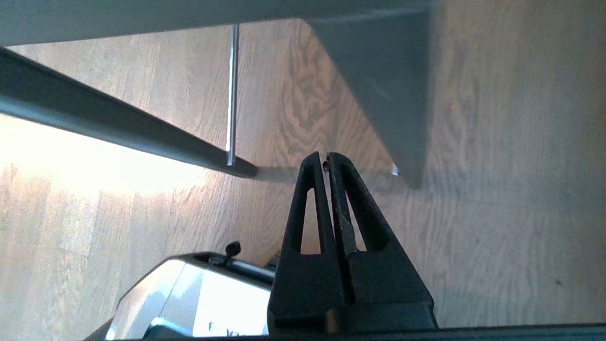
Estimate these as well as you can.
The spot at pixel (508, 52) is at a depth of 47.6 cm.
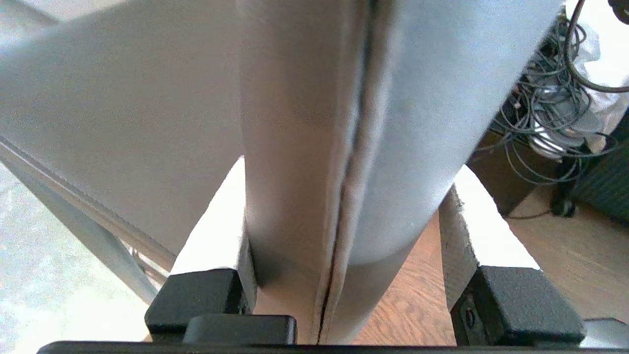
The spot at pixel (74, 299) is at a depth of 67.6 cm.
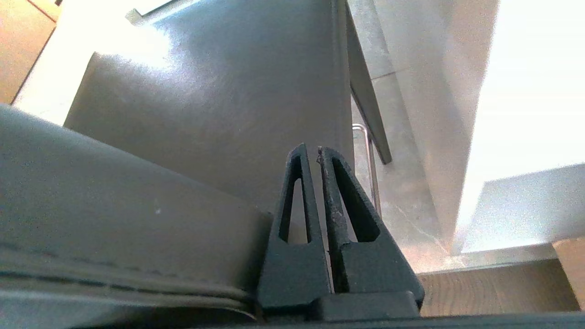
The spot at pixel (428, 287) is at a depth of 58.1 cm.
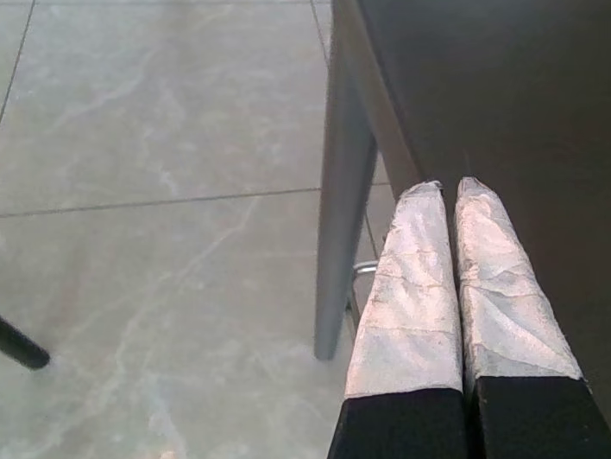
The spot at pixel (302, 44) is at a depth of 125.0 cm.
